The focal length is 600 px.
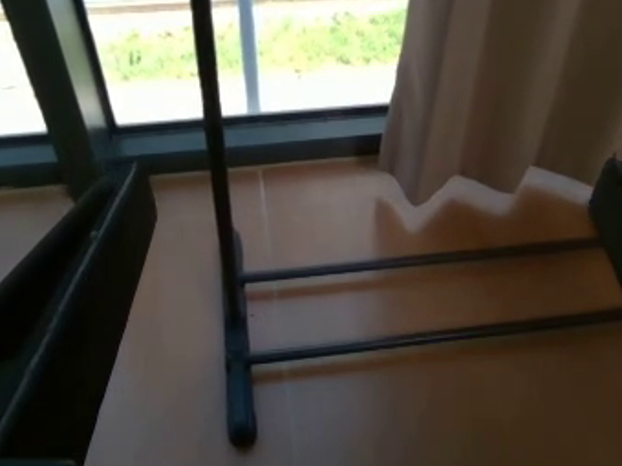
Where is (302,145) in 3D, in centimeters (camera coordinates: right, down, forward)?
(-1.8, -20.1, 135.4)

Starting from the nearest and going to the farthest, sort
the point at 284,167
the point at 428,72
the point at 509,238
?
the point at 428,72, the point at 509,238, the point at 284,167

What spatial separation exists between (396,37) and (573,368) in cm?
77.6

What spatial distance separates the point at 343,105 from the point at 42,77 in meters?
0.63

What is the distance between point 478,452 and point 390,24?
0.89 meters

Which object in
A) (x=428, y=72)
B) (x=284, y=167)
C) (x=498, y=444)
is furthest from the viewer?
(x=284, y=167)

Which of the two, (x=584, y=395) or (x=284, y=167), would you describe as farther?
(x=284, y=167)

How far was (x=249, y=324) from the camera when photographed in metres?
1.12

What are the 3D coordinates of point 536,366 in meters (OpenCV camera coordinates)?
(0.371, 0.219, 0.976)

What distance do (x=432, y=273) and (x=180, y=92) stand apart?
65.6 centimetres

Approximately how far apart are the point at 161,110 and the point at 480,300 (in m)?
0.77

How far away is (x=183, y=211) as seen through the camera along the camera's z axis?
1.48 meters

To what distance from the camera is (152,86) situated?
125.8 centimetres

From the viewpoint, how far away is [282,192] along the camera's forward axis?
136.9 cm

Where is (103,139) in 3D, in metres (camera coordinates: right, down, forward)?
(-0.418, -0.190, 1.212)

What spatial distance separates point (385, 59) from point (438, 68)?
1.095ft

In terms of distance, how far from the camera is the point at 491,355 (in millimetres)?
1006

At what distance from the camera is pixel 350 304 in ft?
3.79

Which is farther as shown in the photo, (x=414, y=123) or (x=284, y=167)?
(x=284, y=167)

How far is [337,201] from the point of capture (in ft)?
4.38

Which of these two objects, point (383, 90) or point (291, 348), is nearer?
point (291, 348)

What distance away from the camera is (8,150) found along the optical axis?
1291 mm

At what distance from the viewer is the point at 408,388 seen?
3.132ft
